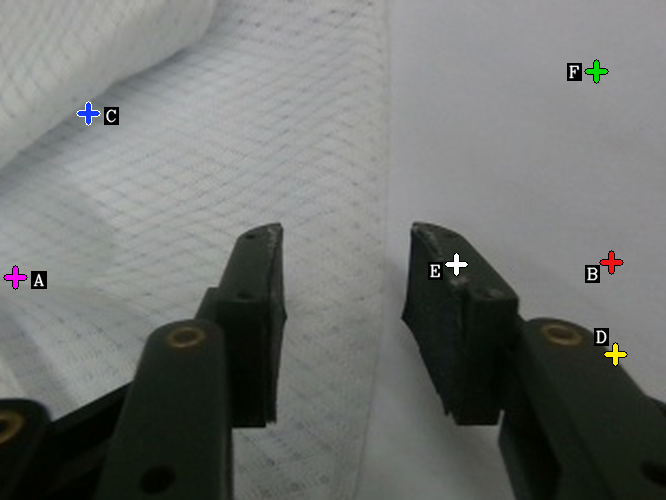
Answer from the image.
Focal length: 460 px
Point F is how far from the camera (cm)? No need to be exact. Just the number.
14

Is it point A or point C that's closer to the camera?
point A

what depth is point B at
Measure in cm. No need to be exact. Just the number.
12

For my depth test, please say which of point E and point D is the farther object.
point D

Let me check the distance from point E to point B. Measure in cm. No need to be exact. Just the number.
6

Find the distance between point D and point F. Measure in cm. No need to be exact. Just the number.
9

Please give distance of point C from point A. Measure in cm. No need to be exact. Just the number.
6

